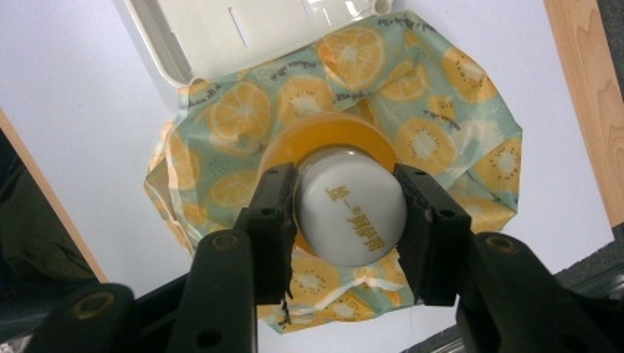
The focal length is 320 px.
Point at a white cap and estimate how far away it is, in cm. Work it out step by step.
Position in the image: (349, 206)
Opposite edges: (351, 153), (351, 265)
Apparent span = 265 − 153 = 112 px
True span ≈ 3.2 cm
Depth = focal length × true span / apparent span = 320 × 3.2 / 112 = 9.1 cm
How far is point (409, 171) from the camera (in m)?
0.105
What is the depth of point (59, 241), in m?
0.359
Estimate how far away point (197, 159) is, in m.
0.233
